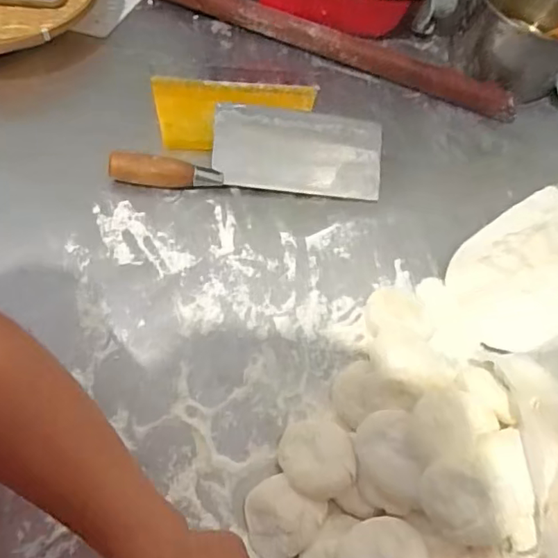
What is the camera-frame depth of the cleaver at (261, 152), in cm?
58.2
